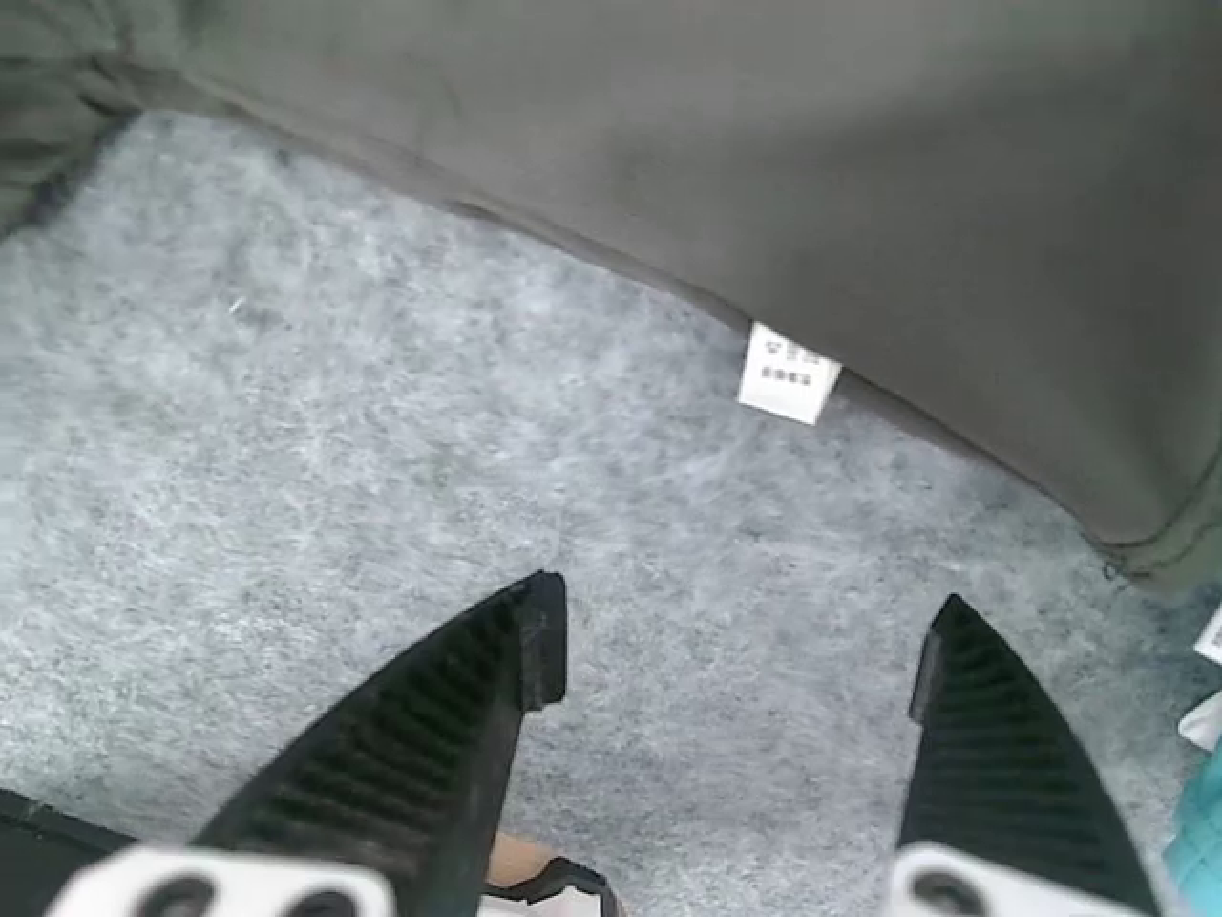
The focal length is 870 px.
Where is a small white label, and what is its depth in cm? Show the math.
Location: (787, 375)
Edge pixels: (744, 361), (831, 390)
Span in the image = sqrt((831 - 744)**2 + (390 - 361)**2) = 92 px
Physical span ~ 1.6 cm
Distance = focal length * physical span / span in the image = 870 * 1.6 / 92 = 15.1 cm
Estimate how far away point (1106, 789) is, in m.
0.09
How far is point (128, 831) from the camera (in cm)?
23.7
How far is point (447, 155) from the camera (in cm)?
14.1
